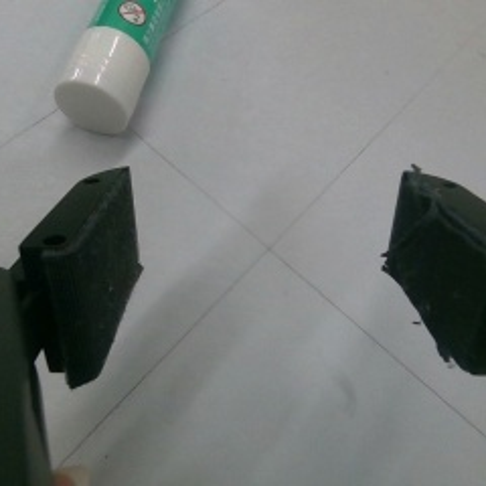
What is the true length of the white cap, not its size in pixels? A rough figure will do.
Answer:
35 mm
Camera-to-white cap range? A rough figure will do.
Answer:
140 mm
